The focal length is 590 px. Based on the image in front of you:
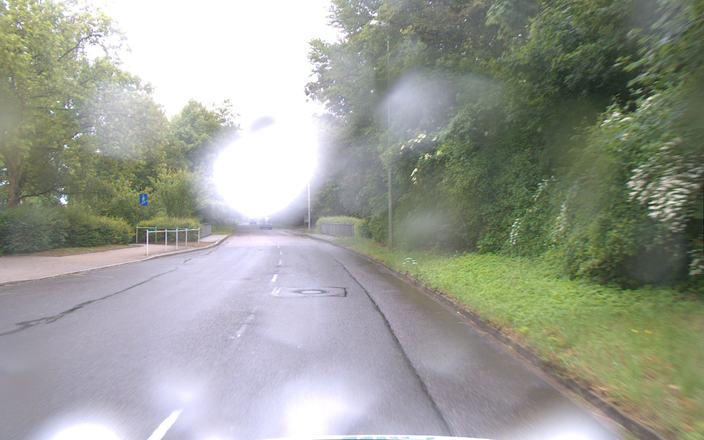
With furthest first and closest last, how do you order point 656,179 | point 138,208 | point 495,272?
point 138,208, point 495,272, point 656,179

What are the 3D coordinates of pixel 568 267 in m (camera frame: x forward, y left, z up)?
(10.97, -3.90, -0.89)

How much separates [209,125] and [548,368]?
207ft

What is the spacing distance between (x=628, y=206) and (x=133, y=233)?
33.7m

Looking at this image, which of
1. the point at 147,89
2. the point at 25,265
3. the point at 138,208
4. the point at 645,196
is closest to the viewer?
the point at 645,196

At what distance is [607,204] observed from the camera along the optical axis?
28.9 feet

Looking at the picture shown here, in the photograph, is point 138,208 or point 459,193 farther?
point 138,208

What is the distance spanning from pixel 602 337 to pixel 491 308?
2569 mm

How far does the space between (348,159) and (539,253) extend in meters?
22.2

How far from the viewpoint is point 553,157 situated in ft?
53.3

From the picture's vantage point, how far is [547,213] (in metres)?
14.8

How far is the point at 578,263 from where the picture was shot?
409 inches

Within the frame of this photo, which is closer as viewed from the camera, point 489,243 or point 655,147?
point 655,147

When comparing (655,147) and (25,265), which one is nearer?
(655,147)

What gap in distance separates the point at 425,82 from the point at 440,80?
62 centimetres

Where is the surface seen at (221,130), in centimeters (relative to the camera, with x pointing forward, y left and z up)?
(6569, 1509, 912)

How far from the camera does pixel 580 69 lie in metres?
13.7

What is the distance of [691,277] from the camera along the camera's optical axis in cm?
858

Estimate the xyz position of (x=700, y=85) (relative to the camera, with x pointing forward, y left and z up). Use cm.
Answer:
(644, -373, 136)

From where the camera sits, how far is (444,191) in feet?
59.8

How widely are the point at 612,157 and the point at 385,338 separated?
424cm

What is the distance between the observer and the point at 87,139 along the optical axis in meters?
30.4

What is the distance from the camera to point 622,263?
9.23 meters
